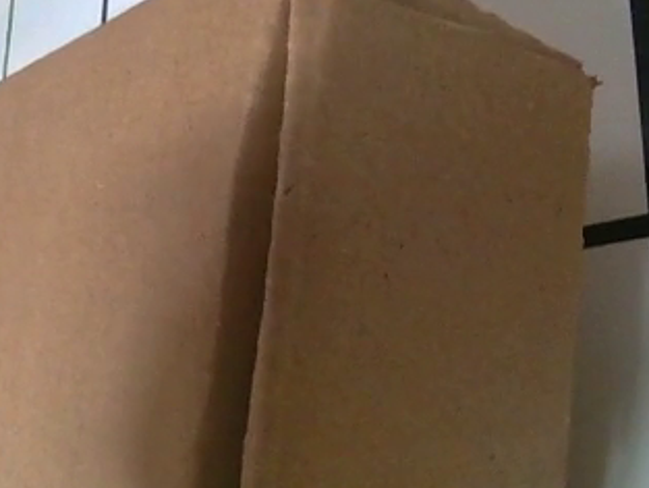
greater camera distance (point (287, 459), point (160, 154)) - Point (160, 154)
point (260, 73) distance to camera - 3.8 inches
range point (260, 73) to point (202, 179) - 0.6 inches
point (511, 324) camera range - 4.3 inches
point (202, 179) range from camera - 4.0 inches
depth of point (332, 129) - 3.7 inches
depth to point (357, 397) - 3.8 inches
